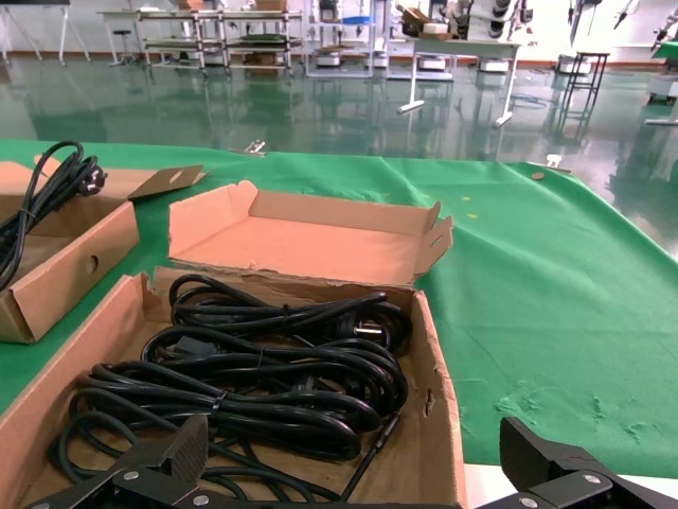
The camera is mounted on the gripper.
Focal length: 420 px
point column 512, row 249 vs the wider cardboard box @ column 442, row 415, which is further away point column 512, row 249
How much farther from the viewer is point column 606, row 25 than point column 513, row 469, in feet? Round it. 13
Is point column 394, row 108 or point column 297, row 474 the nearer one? point column 297, row 474
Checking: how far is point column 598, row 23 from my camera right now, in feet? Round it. 13
